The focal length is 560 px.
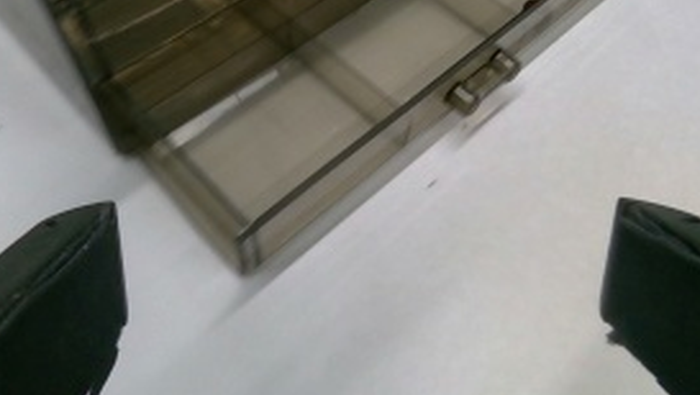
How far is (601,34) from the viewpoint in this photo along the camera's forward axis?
258mm

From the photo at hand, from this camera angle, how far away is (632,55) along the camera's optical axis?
0.25m

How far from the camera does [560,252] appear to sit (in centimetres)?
20.0

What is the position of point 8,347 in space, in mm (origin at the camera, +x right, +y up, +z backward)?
(-39, -17, -61)

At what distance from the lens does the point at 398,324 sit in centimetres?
18.3

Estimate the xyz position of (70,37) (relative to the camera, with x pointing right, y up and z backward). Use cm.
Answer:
(-8.2, 4.7, -15.5)

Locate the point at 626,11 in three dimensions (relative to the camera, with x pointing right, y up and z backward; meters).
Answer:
(0.127, 0.086, -0.266)

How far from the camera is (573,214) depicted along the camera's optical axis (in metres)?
0.21

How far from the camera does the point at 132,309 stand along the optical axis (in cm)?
17.9

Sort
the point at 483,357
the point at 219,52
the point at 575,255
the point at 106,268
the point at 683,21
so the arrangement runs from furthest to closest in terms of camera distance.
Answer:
1. the point at 683,21
2. the point at 219,52
3. the point at 575,255
4. the point at 483,357
5. the point at 106,268

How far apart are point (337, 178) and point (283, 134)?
4.1 cm

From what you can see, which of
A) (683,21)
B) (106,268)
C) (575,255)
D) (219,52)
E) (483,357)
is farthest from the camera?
(683,21)

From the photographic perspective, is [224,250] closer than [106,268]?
No

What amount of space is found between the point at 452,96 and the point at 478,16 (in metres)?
0.07

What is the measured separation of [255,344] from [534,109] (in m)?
0.15

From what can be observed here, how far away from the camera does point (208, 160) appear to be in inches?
8.18

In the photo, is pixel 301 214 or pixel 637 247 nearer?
pixel 637 247

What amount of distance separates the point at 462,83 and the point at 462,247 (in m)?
0.06

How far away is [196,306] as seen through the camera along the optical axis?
0.18 meters

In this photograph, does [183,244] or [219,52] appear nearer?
[183,244]

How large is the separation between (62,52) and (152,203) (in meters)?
0.06

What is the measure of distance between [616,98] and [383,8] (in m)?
0.11

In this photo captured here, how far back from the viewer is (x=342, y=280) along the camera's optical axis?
0.621ft
